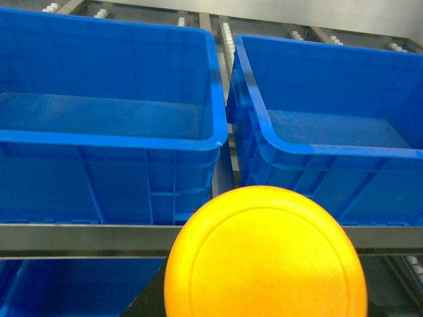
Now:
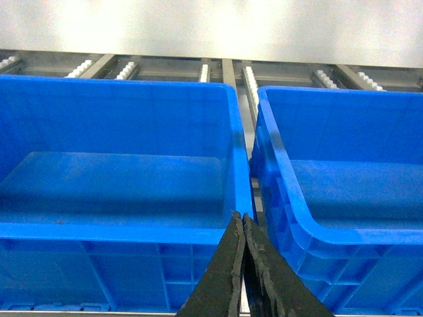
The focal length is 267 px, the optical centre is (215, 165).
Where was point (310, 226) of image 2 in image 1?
[275, 141]
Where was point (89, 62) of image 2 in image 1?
[56, 5]
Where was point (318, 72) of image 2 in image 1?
[293, 33]
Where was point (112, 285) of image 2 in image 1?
[102, 198]
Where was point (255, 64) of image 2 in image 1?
[232, 21]
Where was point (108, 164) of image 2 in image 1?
[87, 107]
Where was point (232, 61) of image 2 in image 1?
[209, 15]
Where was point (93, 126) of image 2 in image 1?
[70, 67]
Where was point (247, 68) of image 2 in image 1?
[224, 24]
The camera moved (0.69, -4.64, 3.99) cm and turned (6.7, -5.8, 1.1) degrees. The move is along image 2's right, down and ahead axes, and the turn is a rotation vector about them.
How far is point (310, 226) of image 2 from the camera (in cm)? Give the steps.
In image 1: (275, 141)
Lens distortion: small
Corrected for the turn = (275, 141) rotated by (-6.7, 5.8, -1.1) degrees = (304, 171)
Parallax in y = 171 - 226 = -55 px
Pixels from centre = 171 - 165 = 6 px
Depth = (focal length × move down - pixels from centre × move ahead) / parallax = (267 × (-4.64) - 6 × 3.99) / (-55) = (-1238.88 - 23.94) / (-55) = -1262.82 / (-55) = 23.0 cm
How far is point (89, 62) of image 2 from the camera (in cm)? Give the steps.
In image 1: (56, 5)
Lens distortion: small
Corrected for the turn = (56, 5) rotated by (-6.7, 5.8, -1.1) degrees = (96, 54)
Parallax in y = 54 - 62 = -8 px, too small to triangulate
Estimated depth ≈ 97.4 cm
